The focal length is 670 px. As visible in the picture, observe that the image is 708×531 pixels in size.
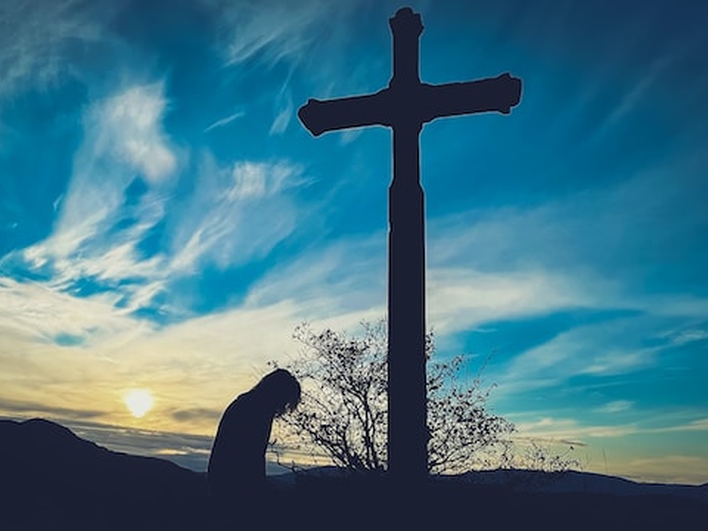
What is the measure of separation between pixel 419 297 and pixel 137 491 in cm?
1124

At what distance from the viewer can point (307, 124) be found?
7951 millimetres

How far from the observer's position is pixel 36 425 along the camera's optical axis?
33505 mm

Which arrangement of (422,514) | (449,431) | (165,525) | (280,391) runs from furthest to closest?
(449,431) → (280,391) → (165,525) → (422,514)

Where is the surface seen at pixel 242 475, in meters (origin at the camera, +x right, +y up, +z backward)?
(-1.63, -3.07, -9.76)

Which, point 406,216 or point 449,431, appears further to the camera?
point 449,431

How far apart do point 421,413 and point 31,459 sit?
27.0 metres

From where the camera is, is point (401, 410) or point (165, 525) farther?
point (165, 525)

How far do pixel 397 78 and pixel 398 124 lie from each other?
583 millimetres

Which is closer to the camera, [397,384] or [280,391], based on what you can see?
[397,384]

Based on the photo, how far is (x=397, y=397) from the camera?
6422 millimetres

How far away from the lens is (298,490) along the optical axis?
25.2 feet

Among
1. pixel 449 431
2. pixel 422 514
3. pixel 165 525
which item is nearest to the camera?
pixel 422 514

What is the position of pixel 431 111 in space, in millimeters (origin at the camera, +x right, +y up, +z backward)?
(834, 1666, -7303)

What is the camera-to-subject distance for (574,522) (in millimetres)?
6945

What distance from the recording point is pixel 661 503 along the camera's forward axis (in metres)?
8.54

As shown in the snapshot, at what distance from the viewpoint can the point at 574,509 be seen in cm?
738

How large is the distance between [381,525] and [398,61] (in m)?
4.87

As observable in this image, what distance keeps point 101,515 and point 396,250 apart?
605 cm

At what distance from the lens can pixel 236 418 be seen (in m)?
10.1

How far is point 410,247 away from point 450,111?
1630 mm

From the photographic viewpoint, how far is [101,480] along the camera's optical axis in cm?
2522

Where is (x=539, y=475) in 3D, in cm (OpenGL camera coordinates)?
(392, -446, -1447)
